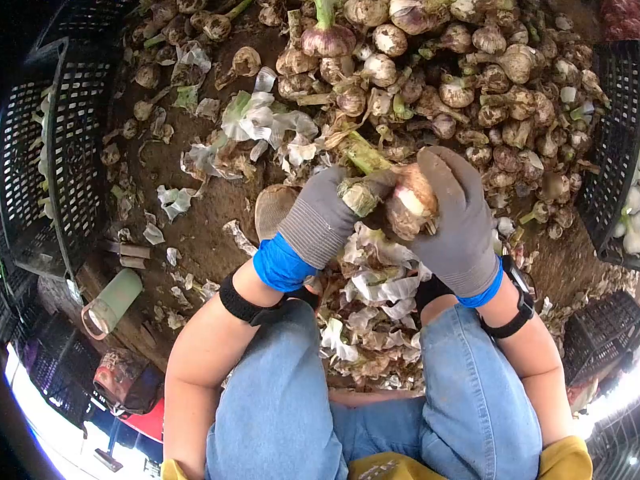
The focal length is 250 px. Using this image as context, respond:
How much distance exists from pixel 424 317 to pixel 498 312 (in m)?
0.137

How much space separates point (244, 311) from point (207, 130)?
32.4cm

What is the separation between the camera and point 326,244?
0.643ft

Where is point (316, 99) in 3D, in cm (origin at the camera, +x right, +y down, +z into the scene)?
(-1.0, -18.8, 29.3)

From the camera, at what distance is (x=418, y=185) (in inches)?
7.11

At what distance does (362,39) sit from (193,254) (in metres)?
0.524

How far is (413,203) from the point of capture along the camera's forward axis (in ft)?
0.600

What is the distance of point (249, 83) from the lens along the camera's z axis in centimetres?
31.8

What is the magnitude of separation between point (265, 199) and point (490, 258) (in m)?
0.315

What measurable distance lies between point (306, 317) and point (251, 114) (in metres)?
0.280

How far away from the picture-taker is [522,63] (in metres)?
0.169

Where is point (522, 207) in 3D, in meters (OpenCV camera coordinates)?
(0.449, -0.074, 0.407)

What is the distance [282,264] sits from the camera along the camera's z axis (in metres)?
0.201

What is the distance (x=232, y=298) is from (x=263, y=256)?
0.051m

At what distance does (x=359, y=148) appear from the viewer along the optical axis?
0.195 m

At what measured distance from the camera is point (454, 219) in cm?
16.8

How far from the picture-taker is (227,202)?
434mm

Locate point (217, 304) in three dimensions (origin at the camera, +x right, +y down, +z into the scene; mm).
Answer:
(-99, 60, 214)
